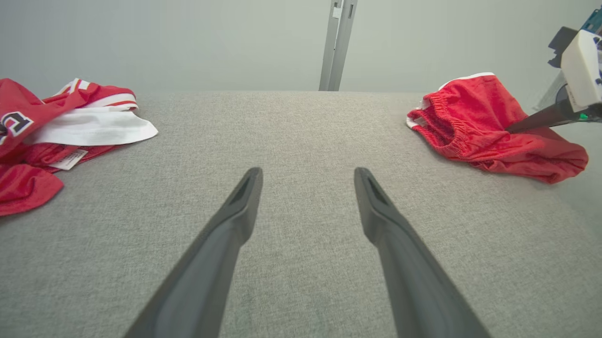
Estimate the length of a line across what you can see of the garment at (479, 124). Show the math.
Actual size ≈ 17.9 cm
Edge pixels: (438, 90), (550, 183)
Apparent size = √((550 - 438)² + (183 - 90)²) = 146 px
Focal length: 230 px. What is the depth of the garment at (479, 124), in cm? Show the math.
Depth = focal length × actual size / apparent size = 230 × 17.9 / 146 = 28.2 cm
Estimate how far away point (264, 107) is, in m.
0.350
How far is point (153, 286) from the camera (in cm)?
14.4
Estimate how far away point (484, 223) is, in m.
0.213
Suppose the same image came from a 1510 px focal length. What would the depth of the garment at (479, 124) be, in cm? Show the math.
Depth = focal length × actual size / apparent size = 1510 × 17.9 / 146 = 185.1 cm
